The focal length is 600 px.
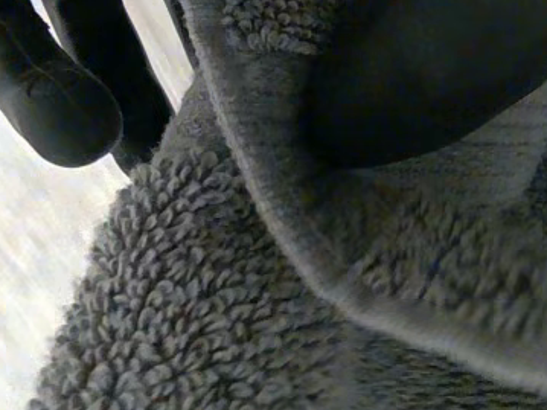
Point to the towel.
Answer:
(220, 389)

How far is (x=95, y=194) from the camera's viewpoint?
0.66m

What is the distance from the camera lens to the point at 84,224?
660 mm

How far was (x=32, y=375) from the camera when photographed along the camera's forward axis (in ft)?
2.12

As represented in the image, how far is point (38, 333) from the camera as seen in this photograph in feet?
2.12
